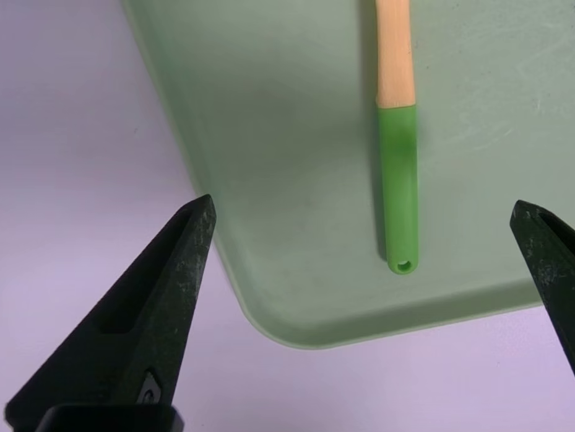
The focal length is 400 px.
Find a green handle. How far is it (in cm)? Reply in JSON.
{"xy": [397, 118], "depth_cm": 14.8}
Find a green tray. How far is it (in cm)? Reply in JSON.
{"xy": [572, 88], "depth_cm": 15.9}
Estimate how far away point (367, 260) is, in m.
0.188
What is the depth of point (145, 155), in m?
0.167
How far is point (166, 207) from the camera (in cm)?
17.6
